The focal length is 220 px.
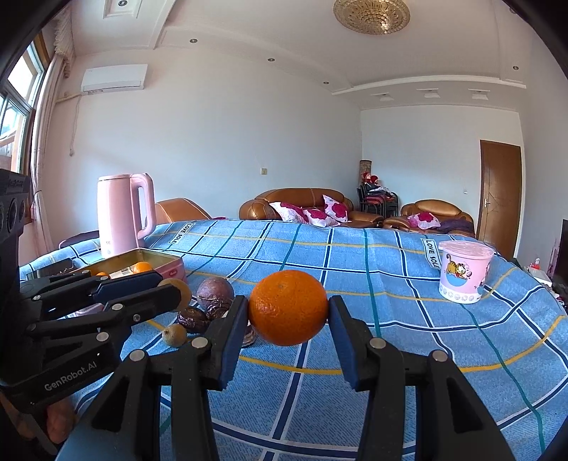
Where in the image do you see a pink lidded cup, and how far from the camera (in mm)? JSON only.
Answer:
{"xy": [463, 271], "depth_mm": 242}

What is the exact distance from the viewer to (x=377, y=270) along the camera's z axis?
1.219 feet

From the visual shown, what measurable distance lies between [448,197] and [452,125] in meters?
1.392

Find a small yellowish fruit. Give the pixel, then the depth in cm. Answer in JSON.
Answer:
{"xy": [174, 334], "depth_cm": 18.4}

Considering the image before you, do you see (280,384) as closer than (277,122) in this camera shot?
Yes

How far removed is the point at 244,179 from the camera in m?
2.712

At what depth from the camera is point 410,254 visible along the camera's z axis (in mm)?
398

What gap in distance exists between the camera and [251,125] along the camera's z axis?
2601mm

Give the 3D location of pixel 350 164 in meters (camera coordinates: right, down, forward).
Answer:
(1.282, -1.591, 4.027)

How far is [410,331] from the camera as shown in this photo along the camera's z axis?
0.678 ft

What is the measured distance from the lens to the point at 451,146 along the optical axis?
280.7cm

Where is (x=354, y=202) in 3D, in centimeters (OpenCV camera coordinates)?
(137.8, -85.0, 421.6)

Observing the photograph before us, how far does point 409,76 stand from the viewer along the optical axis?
228.4 centimetres

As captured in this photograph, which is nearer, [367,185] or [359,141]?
[367,185]

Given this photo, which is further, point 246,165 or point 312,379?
point 246,165

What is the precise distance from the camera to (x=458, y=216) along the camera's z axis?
2.675 metres

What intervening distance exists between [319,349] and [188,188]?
2.503 metres

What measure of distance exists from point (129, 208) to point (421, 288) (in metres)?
0.660

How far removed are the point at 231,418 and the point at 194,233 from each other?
0.492 m
